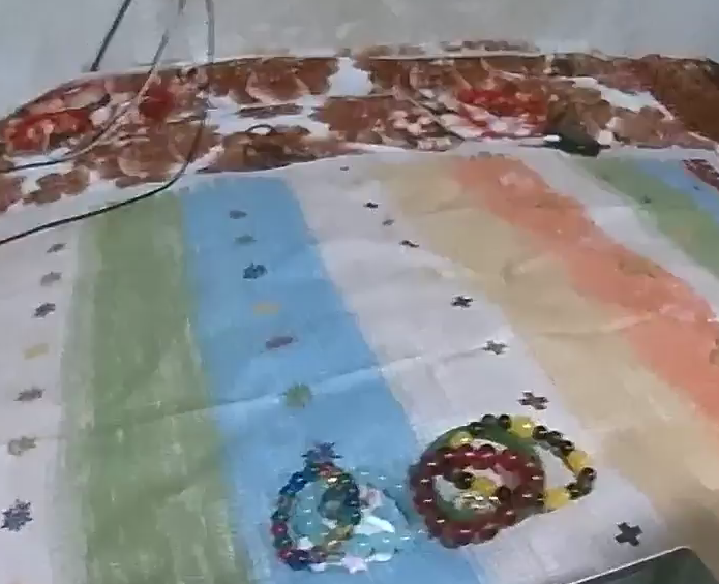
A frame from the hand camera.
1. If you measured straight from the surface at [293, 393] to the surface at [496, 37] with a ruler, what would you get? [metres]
0.905 metres
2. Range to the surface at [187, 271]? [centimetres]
54.8 centimetres
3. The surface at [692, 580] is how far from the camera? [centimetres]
21.3 centimetres
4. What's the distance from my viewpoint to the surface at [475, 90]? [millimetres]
952 millimetres
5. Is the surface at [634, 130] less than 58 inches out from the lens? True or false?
true
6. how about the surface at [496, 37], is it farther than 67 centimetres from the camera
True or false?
true
